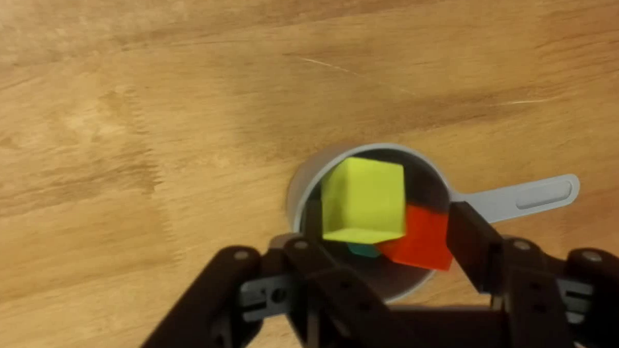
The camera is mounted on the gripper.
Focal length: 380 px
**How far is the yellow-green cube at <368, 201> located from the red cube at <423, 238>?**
about 3.3cm

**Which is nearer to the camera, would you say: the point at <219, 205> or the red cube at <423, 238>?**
the red cube at <423, 238>

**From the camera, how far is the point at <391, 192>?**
about 17.3cm

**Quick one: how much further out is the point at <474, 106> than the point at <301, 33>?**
about 3.6cm

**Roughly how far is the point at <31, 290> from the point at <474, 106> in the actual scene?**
about 29.3cm

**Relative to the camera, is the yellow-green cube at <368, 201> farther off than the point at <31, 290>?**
no

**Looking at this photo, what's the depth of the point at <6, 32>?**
about 18.7cm

